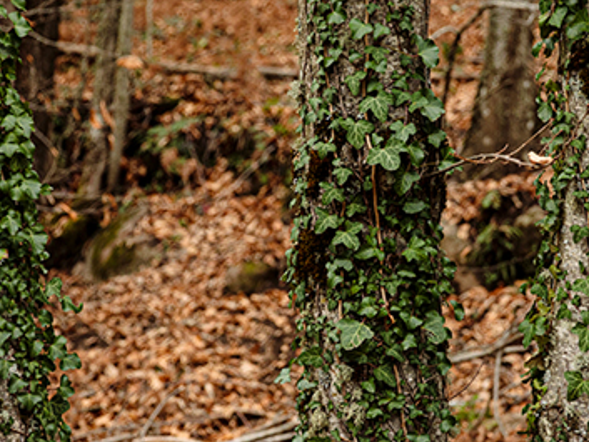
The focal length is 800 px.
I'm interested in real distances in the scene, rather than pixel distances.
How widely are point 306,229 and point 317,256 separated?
0.43 ft

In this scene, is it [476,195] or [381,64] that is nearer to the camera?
[381,64]

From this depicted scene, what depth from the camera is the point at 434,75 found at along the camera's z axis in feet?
35.0

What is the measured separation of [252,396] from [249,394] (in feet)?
0.15

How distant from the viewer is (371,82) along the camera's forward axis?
347cm

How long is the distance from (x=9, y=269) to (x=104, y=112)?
7.38m

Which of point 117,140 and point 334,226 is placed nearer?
point 334,226

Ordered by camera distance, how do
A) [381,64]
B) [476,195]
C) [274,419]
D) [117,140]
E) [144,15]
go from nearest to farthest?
1. [381,64]
2. [274,419]
3. [476,195]
4. [117,140]
5. [144,15]

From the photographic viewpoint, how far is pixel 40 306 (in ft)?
12.2

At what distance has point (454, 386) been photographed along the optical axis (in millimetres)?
7015

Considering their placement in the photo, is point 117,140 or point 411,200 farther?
point 117,140

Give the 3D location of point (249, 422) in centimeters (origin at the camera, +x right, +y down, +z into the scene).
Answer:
(-40, 181, 719)

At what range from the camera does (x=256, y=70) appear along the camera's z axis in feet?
37.8

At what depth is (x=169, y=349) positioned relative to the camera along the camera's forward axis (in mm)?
8390

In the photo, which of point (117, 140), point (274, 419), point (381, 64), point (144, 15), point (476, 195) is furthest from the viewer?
point (144, 15)

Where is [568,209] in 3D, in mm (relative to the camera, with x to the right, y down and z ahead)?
(1067, -45, 3068)

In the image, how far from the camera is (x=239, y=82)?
11.5 meters

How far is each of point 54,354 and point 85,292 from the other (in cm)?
627

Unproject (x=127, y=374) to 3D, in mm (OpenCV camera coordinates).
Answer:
(-1680, 1554, 8164)

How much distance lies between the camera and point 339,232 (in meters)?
3.47

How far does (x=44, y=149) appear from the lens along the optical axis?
11112 mm

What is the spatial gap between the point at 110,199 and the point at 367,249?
26.2 feet

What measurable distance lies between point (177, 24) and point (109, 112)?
10.6 ft
